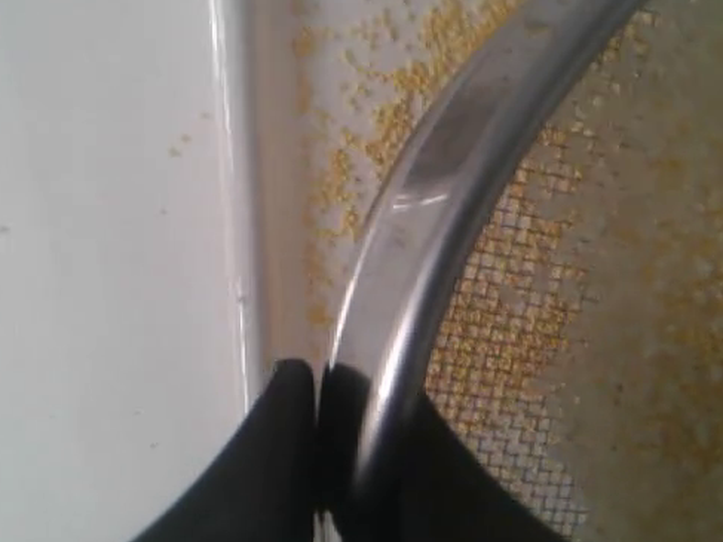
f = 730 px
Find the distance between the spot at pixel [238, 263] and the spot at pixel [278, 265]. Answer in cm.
About 1.0 centimetres.
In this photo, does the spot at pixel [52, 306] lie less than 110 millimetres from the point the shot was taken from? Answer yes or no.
No.
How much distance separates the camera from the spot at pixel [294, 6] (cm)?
About 16.6 centimetres.
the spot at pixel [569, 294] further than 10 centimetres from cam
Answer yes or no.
Yes.
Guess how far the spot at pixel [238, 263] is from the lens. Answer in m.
About 0.177 metres.
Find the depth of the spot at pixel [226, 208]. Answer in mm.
About 174 millimetres.
